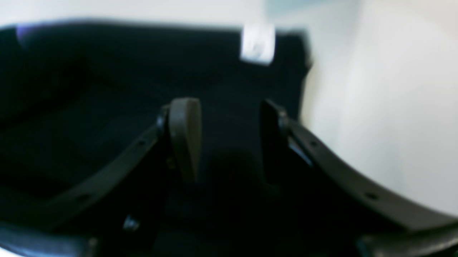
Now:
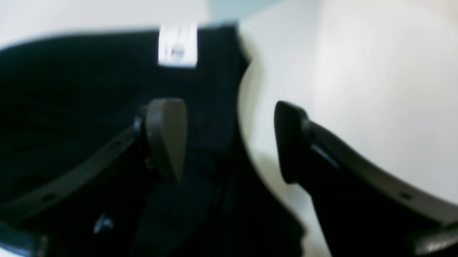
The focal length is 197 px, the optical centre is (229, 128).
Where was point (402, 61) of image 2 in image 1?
[430, 59]
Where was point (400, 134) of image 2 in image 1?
[423, 121]
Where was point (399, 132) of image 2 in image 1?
[423, 119]
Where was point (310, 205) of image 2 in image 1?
hidden
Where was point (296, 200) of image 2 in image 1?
hidden
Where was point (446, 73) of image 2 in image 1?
out of view
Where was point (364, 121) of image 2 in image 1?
[391, 104]
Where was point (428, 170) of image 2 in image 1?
[446, 156]
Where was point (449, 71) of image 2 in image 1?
out of view
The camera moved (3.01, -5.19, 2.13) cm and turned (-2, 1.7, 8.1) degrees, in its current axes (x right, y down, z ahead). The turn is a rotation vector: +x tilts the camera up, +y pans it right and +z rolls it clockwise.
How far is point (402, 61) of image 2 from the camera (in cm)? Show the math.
Same point in image 1: (430, 59)
Lens distortion: small
Without the rotation = (430, 59) rotated by (2, -1.7, -8.1) degrees = (409, 26)
Parallax in y = 26 − 61 = -35 px
Pixels from centre = 26 − 128 = -102 px
Depth = (focal length × move down − pixels from centre × move ahead) ÷ parallax = (197 × (-5.19) − (-102) × 2.13) ÷ (-35) = (-1022.43 − (-217.26)) ÷ (-35) = -805.17 ÷ (-35) = 23.0 cm
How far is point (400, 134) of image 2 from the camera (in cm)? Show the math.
Same point in image 1: (423, 121)
Lens distortion: small
Without the rotation = (423, 121) rotated by (2, -1.7, -8.1) degrees = (409, 88)
Parallax in y = 88 − 134 = -46 px
Pixels from centre = 88 − 128 = -40 px
Depth = (focal length × move down − pixels from centre × move ahead) ÷ parallax = (197 × (-5.19) − (-40) × 2.13) ÷ (-46) = (-1022.43 − (-85.2)) ÷ (-46) = -937.23 ÷ (-46) = 20.4 cm
